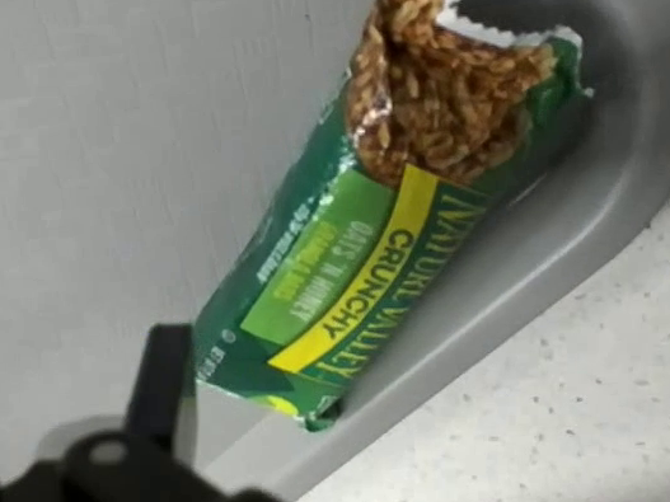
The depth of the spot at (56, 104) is 0.207 m.
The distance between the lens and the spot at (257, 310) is 0.215 m.
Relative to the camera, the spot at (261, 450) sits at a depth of 0.277 m.
